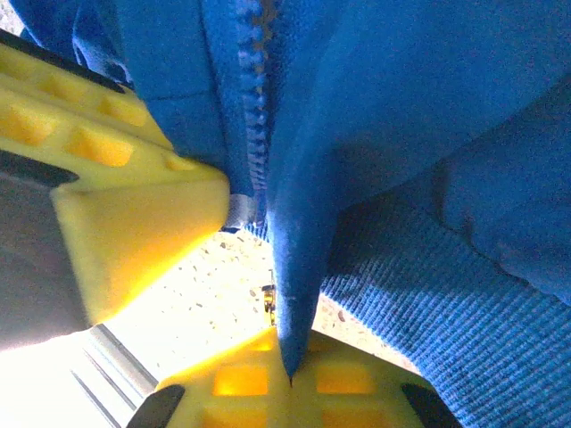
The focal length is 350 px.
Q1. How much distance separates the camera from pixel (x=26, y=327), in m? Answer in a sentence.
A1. From where the picture was taken, pixel (x=26, y=327) is about 0.068 meters away.

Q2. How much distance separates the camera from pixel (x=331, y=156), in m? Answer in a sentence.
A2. From where the picture was taken, pixel (x=331, y=156) is about 0.070 meters away.

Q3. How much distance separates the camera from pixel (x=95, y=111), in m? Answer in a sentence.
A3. From where the picture was taken, pixel (x=95, y=111) is about 0.077 meters away.

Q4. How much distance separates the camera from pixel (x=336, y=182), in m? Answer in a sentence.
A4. From where the picture was taken, pixel (x=336, y=182) is about 0.073 meters away.

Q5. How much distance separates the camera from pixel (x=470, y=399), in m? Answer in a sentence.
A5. From where the picture was taken, pixel (x=470, y=399) is about 0.081 meters away.

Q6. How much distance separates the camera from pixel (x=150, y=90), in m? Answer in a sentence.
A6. From where the picture was taken, pixel (x=150, y=90) is about 0.071 meters away.

